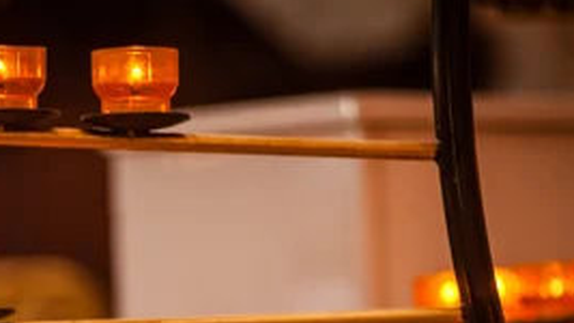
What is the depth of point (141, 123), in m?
4.211
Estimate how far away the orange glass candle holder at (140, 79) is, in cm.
428.9
